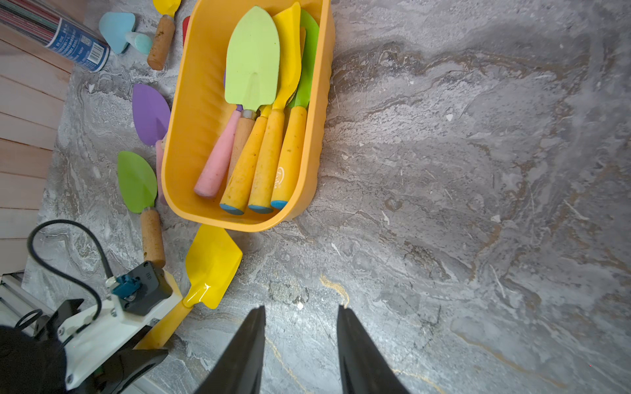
### Could you tell me how far apart the storage box near [181, 143] and the yellow shovel near [212, 266] really are?
(A) 7.2 centimeters
(B) 13.1 centimeters
B

### Let me know the depth of the storage box near [181, 143].
(A) 16.7 centimeters
(B) 24.1 centimeters
(C) 34.8 centimeters
(D) 50.2 centimeters
B

### Please tell me the depth of the yellow shovel near [212, 266] as seen from the camera.
(A) 3.1 centimeters
(B) 12.3 centimeters
(C) 24.6 centimeters
(D) 6.2 centimeters
C

### From the camera, how far is point [358, 345]?
(A) 18.2 centimeters
(B) 11.3 centimeters
(C) 7.0 centimeters
(D) 29.2 centimeters
C

### distance from camera to point [539, 110]?
(A) 37.4 centimeters
(B) 8.0 centimeters
(C) 17.3 centimeters
C

### point [436, 154] further from lens than point [246, 65]
(A) No
(B) Yes
A

### Depth reading at point [481, 183]?
(A) 18.1 centimeters
(B) 26.7 centimeters
(C) 12.3 centimeters
A

### How far away from the viewer does point [479, 171] sit?
(A) 25.7 centimeters
(B) 18.3 centimeters
(C) 9.3 centimeters
(D) 13.0 centimeters
B

